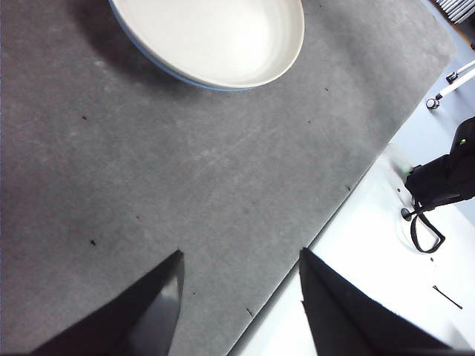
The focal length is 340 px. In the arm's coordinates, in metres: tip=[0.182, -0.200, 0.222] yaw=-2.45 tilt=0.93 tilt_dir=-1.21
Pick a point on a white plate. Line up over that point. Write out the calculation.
White plate: pixel (222, 33)
Spot straight below the gripper: (149, 320)
Gap right in the picture: about 0.035 m
Gap up in the picture: about 0.309 m
Picture right, in the arm's axes = (cos(yaw), sin(yaw)) = (cos(-2.45), sin(-2.45)) = (-0.770, -0.638)
Picture up, in the arm's axes = (-sin(yaw), cos(yaw)) = (0.638, -0.770)
Move = gap right * picture right + gap up * picture up = 0.035 * (-0.770, -0.638) + 0.309 * (0.638, -0.770) = (0.170, -0.260) m
New position = tip + move = (0.182, -0.200) + (0.170, -0.260) = (0.352, -0.460) m
Distance to move = sqrt(0.170^2 + (-0.260)^2) = 0.311 m
Lined up before the move (within 0.02 m)? 0.311 >= 0.02, so no
